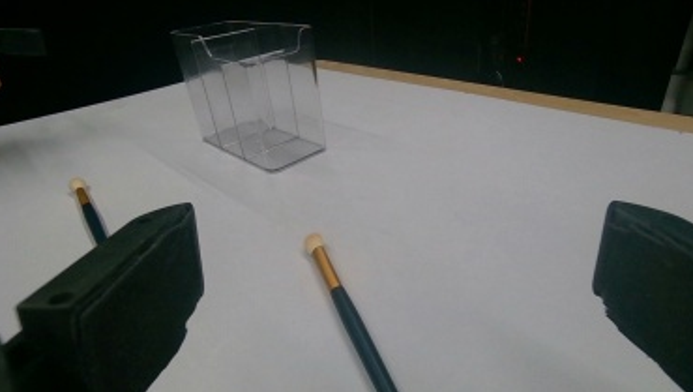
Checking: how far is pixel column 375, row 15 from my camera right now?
1551 mm
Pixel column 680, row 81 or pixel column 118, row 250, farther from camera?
pixel column 680, row 81
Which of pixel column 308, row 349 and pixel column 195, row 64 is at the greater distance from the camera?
pixel column 195, row 64
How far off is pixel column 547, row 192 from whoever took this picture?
263 mm
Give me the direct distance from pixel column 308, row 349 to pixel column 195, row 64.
265 mm
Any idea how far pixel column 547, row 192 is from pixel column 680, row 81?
1503 mm
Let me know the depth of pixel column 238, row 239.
252 mm
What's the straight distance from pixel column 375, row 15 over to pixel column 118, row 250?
1646 mm
